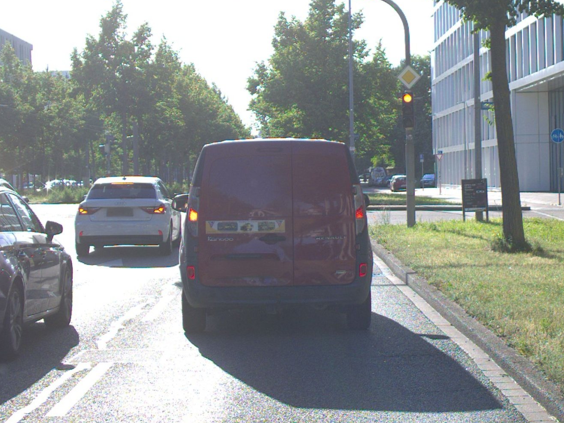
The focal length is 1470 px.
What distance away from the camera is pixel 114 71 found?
3058 inches

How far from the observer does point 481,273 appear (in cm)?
1896

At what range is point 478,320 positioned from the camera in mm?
13829

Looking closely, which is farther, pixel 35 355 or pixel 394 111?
pixel 394 111

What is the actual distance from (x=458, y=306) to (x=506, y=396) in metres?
5.47

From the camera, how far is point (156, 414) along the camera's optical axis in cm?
917

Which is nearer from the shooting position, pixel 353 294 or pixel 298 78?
pixel 353 294

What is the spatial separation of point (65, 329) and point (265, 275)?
220 centimetres

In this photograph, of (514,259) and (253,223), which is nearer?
(253,223)

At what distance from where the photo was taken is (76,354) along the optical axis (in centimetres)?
1245

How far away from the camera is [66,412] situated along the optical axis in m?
9.31

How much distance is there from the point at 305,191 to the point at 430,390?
3.25 meters

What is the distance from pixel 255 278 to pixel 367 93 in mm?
64273

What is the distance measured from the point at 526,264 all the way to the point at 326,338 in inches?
317

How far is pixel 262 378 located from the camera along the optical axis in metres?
10.7

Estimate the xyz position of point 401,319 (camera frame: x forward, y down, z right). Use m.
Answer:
(14.99, 1.10, 1.23)

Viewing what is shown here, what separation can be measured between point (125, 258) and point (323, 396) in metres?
16.7

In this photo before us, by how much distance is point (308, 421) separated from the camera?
28.8 feet

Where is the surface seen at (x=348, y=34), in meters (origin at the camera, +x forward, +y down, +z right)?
(78.19, -9.42, 3.54)

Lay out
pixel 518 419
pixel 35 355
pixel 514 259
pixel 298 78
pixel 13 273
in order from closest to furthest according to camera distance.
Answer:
pixel 518 419, pixel 13 273, pixel 35 355, pixel 514 259, pixel 298 78

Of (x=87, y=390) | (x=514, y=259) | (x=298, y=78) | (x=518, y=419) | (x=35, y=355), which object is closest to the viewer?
(x=518, y=419)

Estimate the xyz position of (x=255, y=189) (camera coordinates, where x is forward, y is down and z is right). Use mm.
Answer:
(12915, -193, -237)

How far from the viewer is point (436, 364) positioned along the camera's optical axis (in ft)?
37.3
